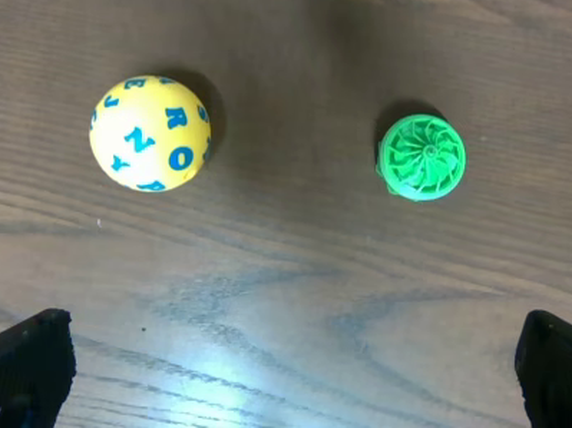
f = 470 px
Operator: How far laterally do the gripper fingers have to travel to be aligned with the yellow ball, in m? Round it.
Robot: Left by 0.07 m
Operator: How far does the hand have to reach forward to get level with the yellow ball, in m? Round it.
Robot: 0.15 m
